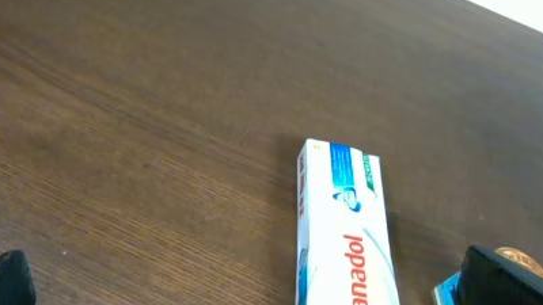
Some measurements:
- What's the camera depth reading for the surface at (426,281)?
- 278 mm
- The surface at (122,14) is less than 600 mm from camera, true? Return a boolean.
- True
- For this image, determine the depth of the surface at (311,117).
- 337 mm
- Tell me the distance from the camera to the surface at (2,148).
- 243 mm
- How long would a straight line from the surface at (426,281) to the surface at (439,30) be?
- 313 mm
